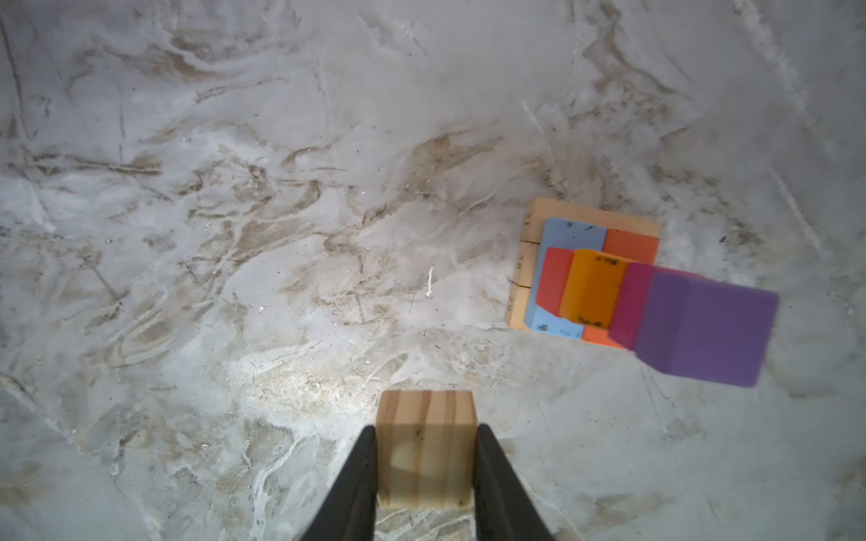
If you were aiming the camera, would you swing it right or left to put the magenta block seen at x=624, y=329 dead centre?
right
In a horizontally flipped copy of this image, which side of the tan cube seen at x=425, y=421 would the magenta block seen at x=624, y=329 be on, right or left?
left
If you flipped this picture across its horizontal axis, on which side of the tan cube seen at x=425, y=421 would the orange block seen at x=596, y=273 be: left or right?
right
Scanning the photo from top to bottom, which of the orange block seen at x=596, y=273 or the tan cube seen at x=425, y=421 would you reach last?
the tan cube
